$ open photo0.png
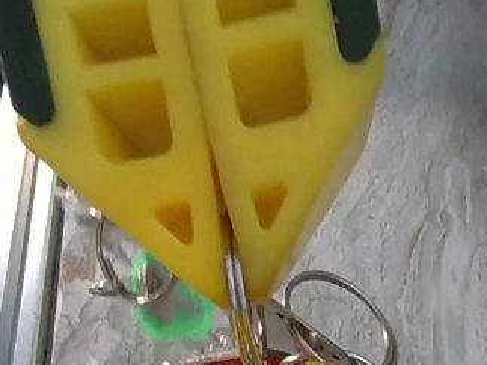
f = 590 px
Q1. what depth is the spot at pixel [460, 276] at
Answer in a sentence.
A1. Relative to the camera, the spot at pixel [460, 276] sits at a depth of 0.284 m.

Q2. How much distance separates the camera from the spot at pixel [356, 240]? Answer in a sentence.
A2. The distance from the camera to the spot at pixel [356, 240] is 0.297 m.

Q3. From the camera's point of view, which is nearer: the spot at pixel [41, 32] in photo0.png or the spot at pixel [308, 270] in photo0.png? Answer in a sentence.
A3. Depth-wise, of the spot at pixel [41, 32] in photo0.png and the spot at pixel [308, 270] in photo0.png, the nearer is the spot at pixel [41, 32] in photo0.png.

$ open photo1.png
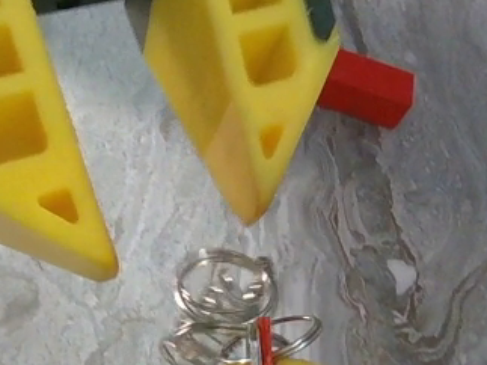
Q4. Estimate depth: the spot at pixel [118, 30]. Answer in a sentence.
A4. The spot at pixel [118, 30] lies at roughly 0.389 m from the camera.

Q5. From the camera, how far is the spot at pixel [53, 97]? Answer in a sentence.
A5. Measured from the camera, the spot at pixel [53, 97] is 0.094 m away.

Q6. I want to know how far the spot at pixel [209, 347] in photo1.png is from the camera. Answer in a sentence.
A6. The camera is separated from the spot at pixel [209, 347] in photo1.png by 0.302 m.

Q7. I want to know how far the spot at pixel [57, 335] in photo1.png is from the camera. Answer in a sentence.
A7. The spot at pixel [57, 335] in photo1.png lies at roughly 0.289 m from the camera.

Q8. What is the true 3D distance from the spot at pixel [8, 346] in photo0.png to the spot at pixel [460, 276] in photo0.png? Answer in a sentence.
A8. Going straight from the spot at pixel [8, 346] in photo0.png to the spot at pixel [460, 276] in photo0.png covers 0.223 m.

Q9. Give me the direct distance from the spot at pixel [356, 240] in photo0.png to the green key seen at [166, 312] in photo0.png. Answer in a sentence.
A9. distance from the spot at pixel [356, 240] in photo0.png to the green key seen at [166, 312] in photo0.png is roughly 0.101 m

